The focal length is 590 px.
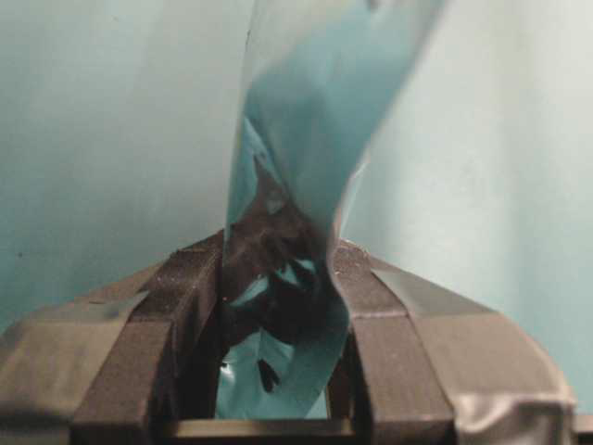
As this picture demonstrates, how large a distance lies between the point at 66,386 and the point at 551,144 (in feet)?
0.592

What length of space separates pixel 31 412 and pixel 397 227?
12.8 centimetres

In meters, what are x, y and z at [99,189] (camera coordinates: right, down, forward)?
(-0.050, -0.008, 0.159)

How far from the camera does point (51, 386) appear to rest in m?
0.068

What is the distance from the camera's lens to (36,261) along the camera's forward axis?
0.149 meters

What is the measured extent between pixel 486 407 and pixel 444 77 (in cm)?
15.9

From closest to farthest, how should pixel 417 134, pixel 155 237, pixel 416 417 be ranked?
1. pixel 416 417
2. pixel 155 237
3. pixel 417 134

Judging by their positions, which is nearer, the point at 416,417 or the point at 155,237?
the point at 416,417

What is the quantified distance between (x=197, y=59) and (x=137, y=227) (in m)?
0.058

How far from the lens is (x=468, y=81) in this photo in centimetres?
20.5

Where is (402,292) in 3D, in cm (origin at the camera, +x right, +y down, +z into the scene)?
(1.9, 1.2, 9.5)

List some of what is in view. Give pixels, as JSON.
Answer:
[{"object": "silver zip bag", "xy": [306, 185]}]

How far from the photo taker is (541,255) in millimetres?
180

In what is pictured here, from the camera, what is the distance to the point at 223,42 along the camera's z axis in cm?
18.6

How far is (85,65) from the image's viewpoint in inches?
6.84

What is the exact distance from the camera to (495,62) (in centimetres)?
21.2

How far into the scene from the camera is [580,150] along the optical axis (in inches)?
7.90

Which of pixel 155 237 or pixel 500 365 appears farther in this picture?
pixel 155 237
